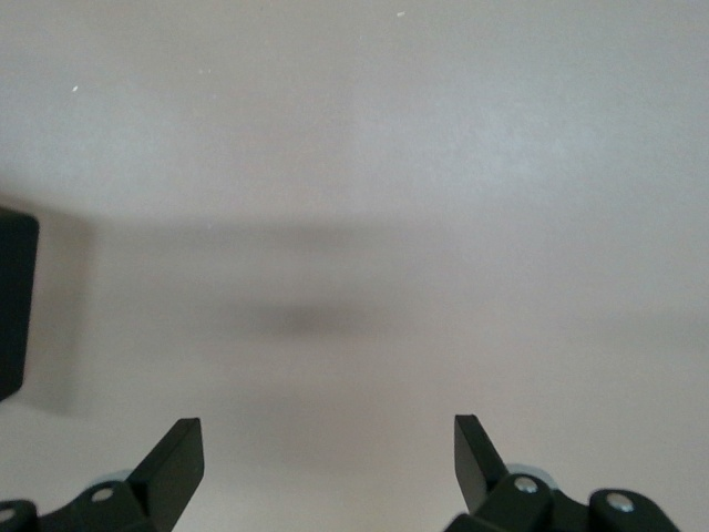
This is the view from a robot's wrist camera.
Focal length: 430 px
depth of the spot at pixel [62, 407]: 52 cm
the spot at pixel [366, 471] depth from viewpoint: 49 cm
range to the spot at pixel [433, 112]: 41 cm
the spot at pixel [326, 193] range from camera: 44 cm
